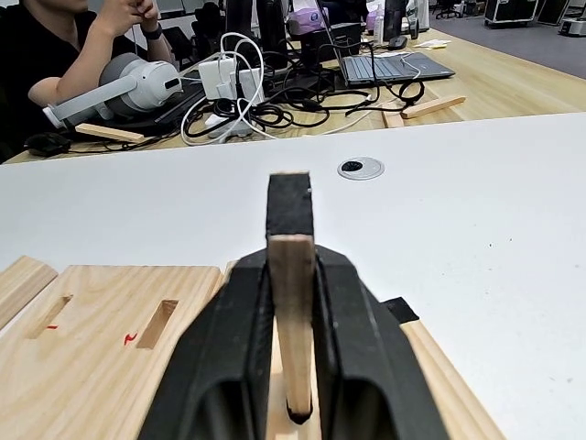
Out of the point at (x=437, y=178) and the thin wooden slat @ (x=290, y=302), the one further from the camera is the point at (x=437, y=178).
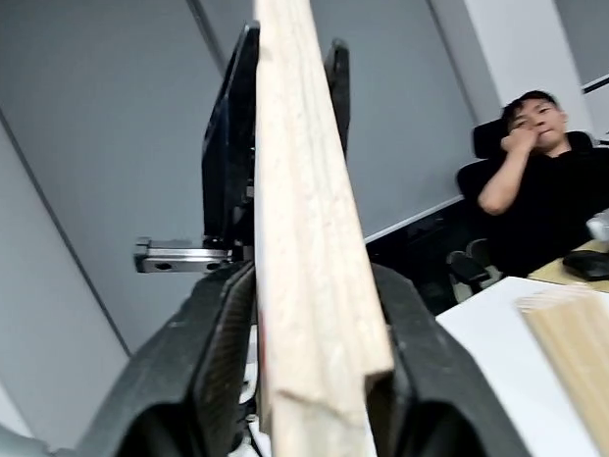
Out of the point at (x=279, y=84) and the board @ (x=302, y=240), the one further from the camera is the point at (x=279, y=84).
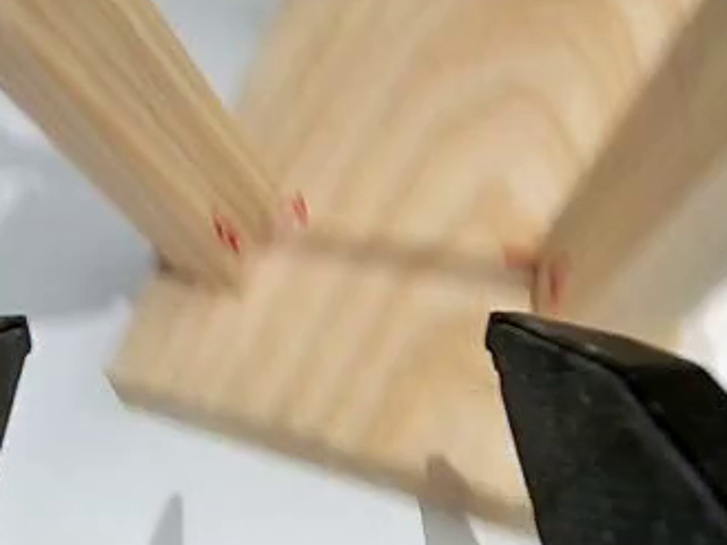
Out of the point at (x=220, y=240) and the seat board @ (x=435, y=142), the one further from the camera is the seat board @ (x=435, y=142).
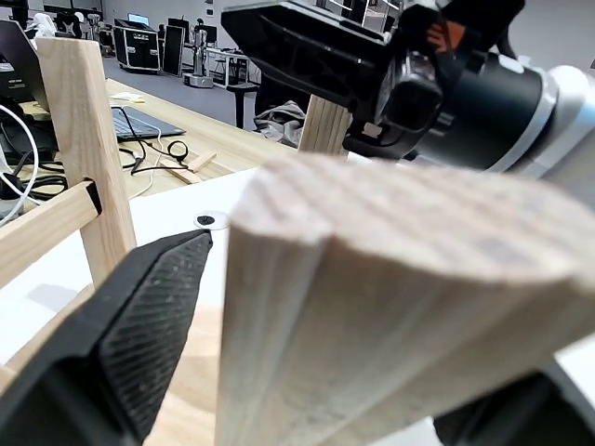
Out of the short leg @ (x=390, y=307) and the point at (x=241, y=141), the one further from the camera is the point at (x=241, y=141).
